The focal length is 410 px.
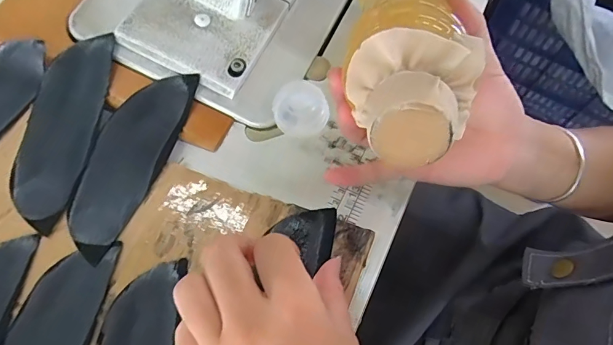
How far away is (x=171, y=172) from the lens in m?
0.312

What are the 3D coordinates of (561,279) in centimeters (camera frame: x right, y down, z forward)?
(17.5, 7.3, 25.9)

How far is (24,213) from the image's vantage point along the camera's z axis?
299 millimetres

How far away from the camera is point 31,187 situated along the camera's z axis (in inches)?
12.04

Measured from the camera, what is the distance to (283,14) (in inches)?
14.09

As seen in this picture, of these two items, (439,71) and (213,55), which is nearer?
(439,71)

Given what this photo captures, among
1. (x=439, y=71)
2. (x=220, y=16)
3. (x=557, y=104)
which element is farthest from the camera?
(x=557, y=104)

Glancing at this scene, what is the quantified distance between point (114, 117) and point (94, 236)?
0.302 ft

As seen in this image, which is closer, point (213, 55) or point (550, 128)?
point (550, 128)

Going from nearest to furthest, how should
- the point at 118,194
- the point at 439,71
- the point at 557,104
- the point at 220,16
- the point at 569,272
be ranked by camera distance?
the point at 439,71, the point at 569,272, the point at 118,194, the point at 220,16, the point at 557,104

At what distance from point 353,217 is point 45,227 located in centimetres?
21.0

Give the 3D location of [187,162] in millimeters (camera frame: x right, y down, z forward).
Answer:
(-87, -7, 317)

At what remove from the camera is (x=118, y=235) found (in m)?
0.293

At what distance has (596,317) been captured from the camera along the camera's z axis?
220 millimetres

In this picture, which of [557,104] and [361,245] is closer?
[361,245]

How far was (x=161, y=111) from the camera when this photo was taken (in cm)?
32.7

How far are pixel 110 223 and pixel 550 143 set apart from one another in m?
0.309

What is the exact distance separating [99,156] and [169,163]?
0.049m

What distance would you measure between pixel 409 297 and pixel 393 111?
37.8cm

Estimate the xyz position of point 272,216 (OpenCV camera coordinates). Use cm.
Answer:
(-2.3, 3.2, 29.9)

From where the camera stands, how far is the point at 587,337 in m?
0.220

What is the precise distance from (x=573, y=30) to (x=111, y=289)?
2.265 feet

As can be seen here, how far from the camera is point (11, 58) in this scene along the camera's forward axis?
12.86 inches
